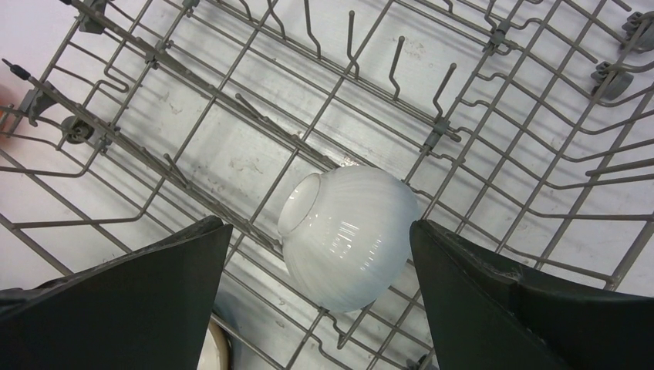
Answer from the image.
Width across the white bowl located at (348, 215), please. ~4.0 inches
